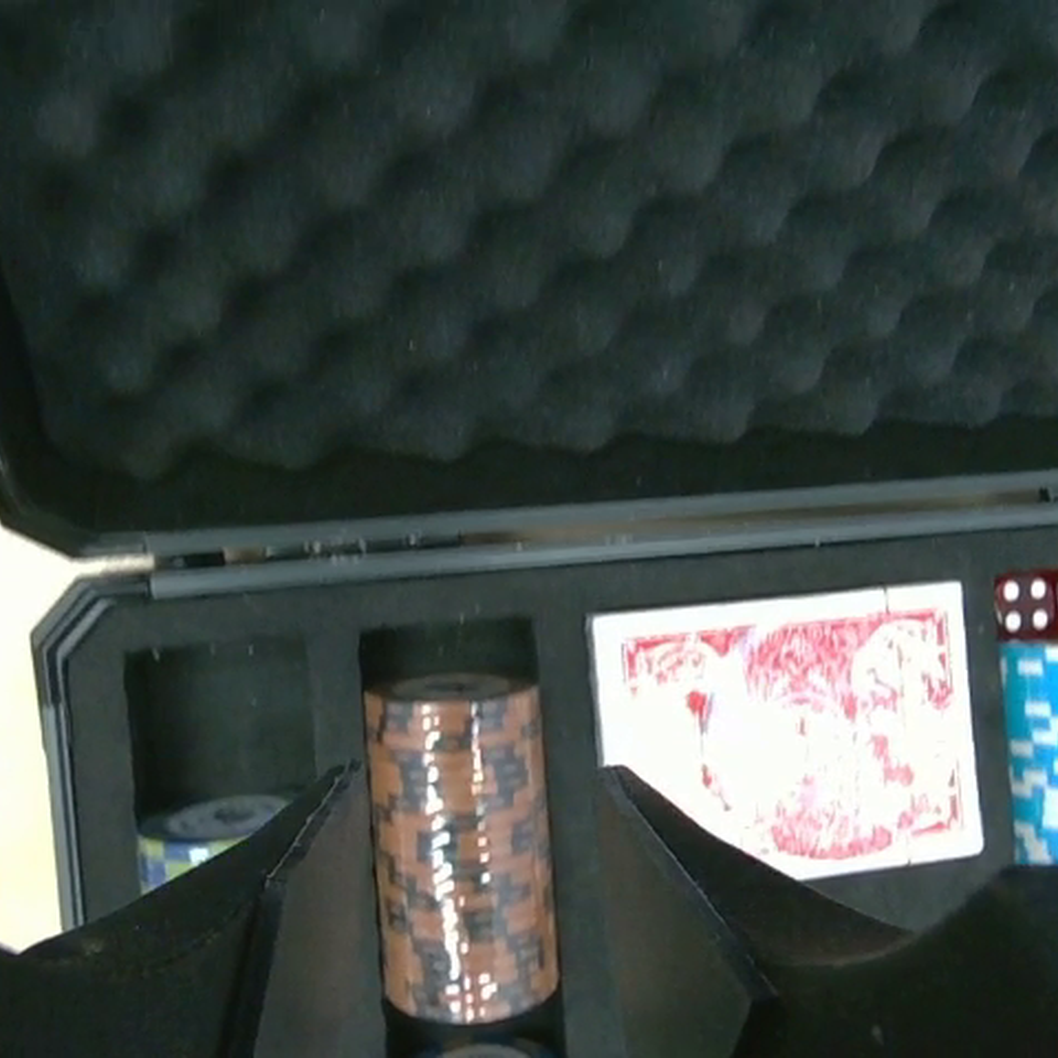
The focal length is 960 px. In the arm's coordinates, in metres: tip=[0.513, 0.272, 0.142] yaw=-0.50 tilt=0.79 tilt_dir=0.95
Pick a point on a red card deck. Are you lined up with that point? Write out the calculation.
Red card deck: at (785, 724)
Spot straight below the gripper: (449, 725)
Error right in the image ≈ 0.077 m
Error up in the image ≈ -0.002 m
Image right, in the arm's axes = (cos(yaw), sin(yaw)) = (cos(-0.50), sin(-0.50)) = (0.878, -0.479)
Image up, in the arm's axes = (-sin(yaw), cos(yaw)) = (0.479, 0.878)
Move = error right * image right + error up * image up = 0.077 * (0.878, -0.479) + (-0.002) * (0.479, 0.878) = (0.067, -0.039) m
Goal = tip + move = (0.513, 0.272) + (0.067, -0.039) = (0.580, 0.233) m
Length of the move = sqrt(0.067^2 + (-0.039)^2) = 0.078 m
Lined up (within 0.02 m)? 0.078 >= 0.02, so no
